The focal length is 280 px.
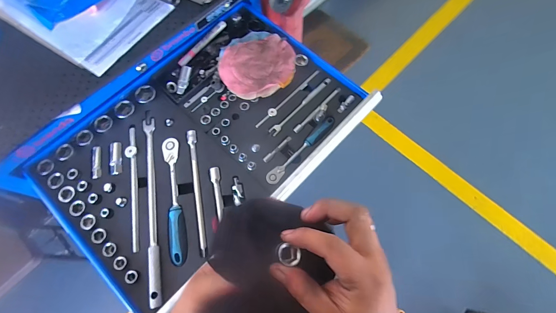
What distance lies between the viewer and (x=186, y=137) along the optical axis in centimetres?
57.2

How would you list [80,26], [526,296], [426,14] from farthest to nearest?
[426,14] > [526,296] > [80,26]

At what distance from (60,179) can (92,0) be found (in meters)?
0.332

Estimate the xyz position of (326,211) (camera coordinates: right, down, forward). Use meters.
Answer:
(0.043, 0.048, 0.246)

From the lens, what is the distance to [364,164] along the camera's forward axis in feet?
5.347

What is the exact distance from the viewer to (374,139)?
1573 mm

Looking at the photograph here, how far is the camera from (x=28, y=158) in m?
0.514

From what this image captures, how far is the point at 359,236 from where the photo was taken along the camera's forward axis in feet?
0.783

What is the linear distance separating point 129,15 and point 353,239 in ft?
1.963

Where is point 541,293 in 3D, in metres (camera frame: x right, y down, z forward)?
(1.136, 0.590, 1.215)

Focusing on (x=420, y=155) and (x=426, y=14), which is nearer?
(x=420, y=155)

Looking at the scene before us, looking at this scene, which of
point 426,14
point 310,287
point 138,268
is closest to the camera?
point 310,287

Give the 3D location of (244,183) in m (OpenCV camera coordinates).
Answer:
(-0.064, 0.051, 0.544)

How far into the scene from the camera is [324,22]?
1588mm

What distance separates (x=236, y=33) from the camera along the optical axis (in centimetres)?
65.4

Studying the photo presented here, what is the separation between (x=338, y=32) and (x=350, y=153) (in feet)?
2.290

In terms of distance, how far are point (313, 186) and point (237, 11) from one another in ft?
3.942

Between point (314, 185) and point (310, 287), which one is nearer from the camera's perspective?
point (310, 287)

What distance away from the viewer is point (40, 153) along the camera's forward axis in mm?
527

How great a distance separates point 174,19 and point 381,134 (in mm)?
1251

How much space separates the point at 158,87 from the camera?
61.6cm

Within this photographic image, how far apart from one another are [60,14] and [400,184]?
1.513m

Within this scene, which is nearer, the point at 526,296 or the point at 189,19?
the point at 189,19
